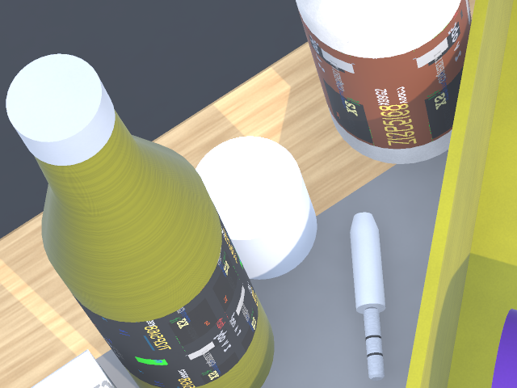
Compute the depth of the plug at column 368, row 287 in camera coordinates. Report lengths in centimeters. 77 cm.
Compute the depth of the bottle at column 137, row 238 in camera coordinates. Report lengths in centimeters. 63 cm.
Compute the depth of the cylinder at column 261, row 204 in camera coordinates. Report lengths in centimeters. 76 cm.
